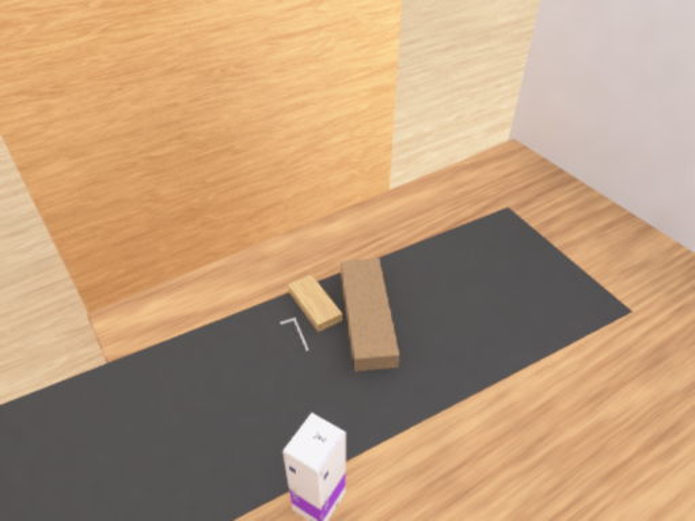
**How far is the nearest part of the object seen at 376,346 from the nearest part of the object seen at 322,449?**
122 mm.

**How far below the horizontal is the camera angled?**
44 degrees.

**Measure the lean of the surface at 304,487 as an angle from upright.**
0 degrees.

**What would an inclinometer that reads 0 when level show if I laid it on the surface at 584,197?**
0 degrees.

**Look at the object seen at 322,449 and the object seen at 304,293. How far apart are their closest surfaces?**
171 mm.

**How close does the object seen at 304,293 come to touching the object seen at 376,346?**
6 mm.

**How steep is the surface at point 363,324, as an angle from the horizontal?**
0 degrees.

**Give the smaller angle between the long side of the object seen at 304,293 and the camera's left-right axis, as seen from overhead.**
59 degrees.

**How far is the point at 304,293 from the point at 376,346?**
121 mm.

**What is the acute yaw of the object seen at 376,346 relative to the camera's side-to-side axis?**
84 degrees.

